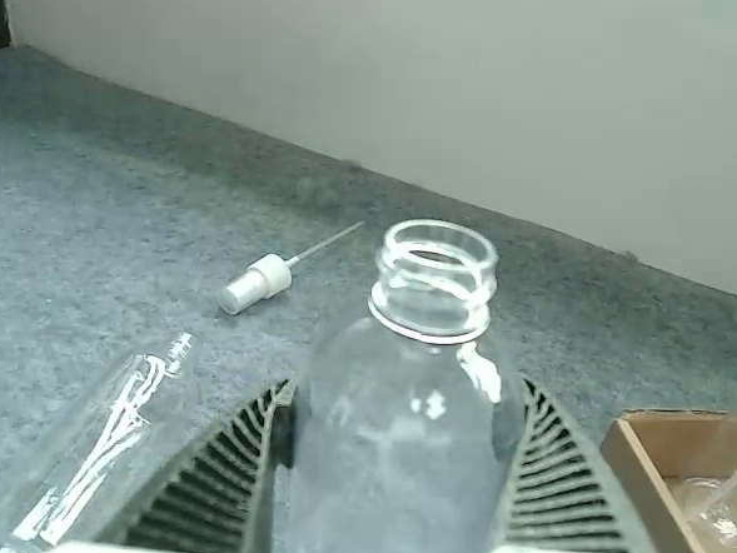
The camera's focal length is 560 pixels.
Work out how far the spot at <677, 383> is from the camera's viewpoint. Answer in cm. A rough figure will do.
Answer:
Close to 33cm.
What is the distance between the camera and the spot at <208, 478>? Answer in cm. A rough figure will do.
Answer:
The depth is 9cm.
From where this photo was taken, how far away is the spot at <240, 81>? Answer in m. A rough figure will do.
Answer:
0.54m, roughly.
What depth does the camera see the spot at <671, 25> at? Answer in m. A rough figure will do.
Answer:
The depth is 0.36m.
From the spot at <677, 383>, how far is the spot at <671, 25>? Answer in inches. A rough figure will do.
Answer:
Estimated: 9in.
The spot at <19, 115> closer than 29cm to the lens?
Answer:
No.
